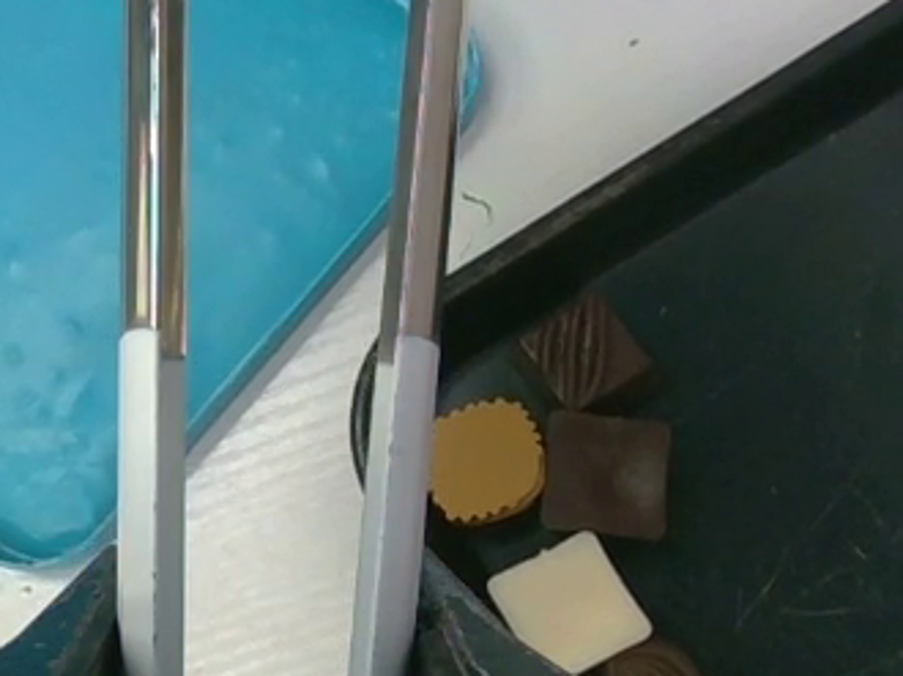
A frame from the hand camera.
Question: Which vertical edge of the picture, right or left, is furthest from the dark chocolate located at x=603, y=450?
Answer: left

Question: If you crop this photo from the bottom edge upward, is the white square located at x=562, y=595 the last of the two to be cut away, compared with the dark chocolate located at x=603, y=450?
Answer: no

Question: If the items were numbered upward starting from the bottom of the picture, which of the dark chocolate located at x=603, y=450 or the white square located at x=562, y=595 gets the larger number?
Answer: the dark chocolate

